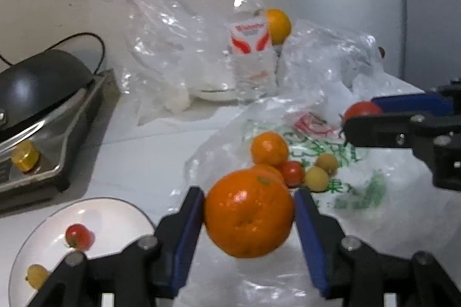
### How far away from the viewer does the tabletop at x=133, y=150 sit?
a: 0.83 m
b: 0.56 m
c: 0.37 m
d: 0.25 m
c: 0.37 m

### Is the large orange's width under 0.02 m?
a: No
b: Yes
a: No

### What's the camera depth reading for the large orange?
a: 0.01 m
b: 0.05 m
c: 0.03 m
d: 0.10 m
d: 0.10 m

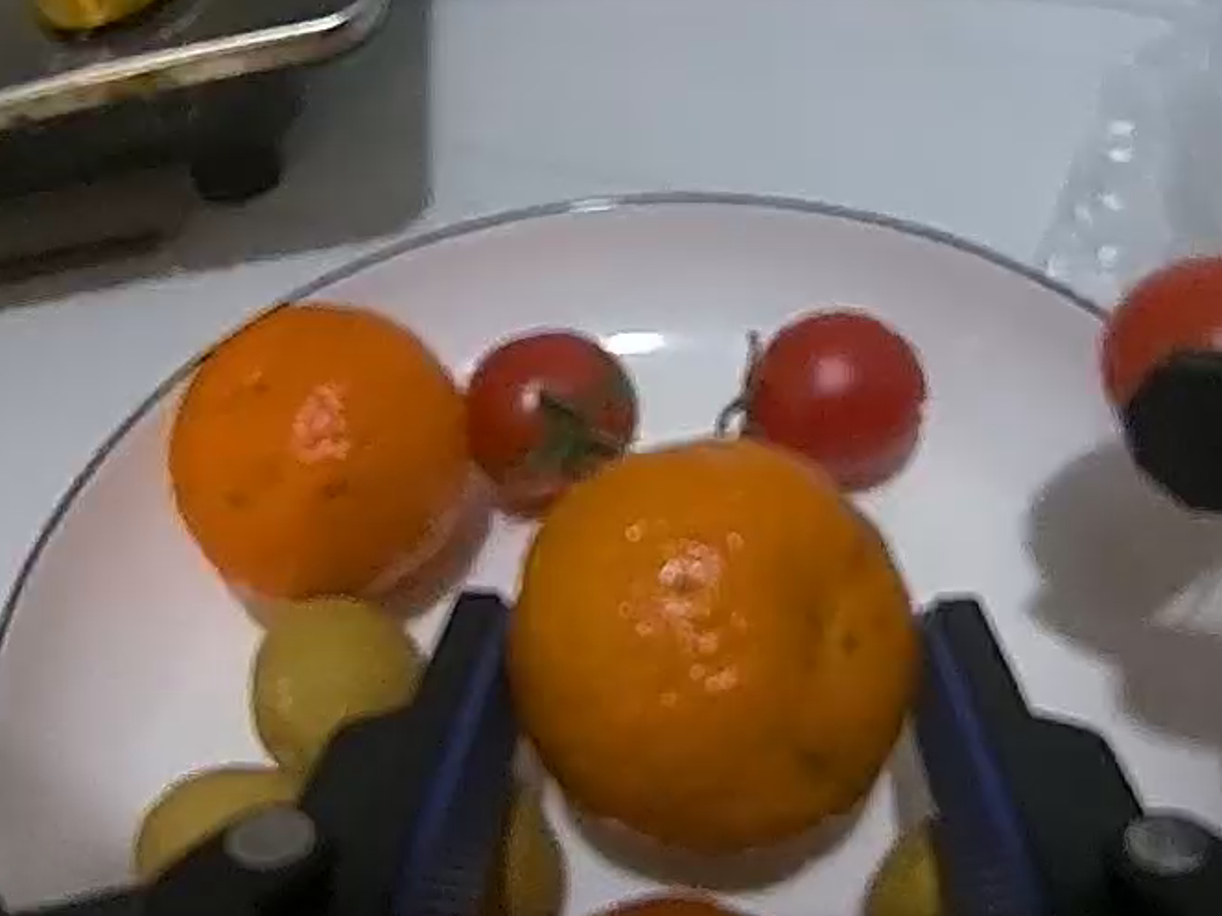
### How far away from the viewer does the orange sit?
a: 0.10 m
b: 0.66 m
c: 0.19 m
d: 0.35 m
a: 0.10 m

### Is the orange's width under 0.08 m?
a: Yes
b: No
a: Yes

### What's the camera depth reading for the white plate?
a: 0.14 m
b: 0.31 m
a: 0.14 m

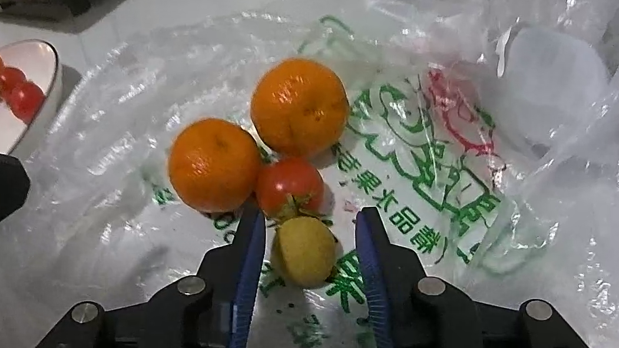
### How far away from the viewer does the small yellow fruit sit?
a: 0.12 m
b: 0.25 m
a: 0.12 m

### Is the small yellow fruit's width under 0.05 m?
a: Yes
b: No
a: Yes

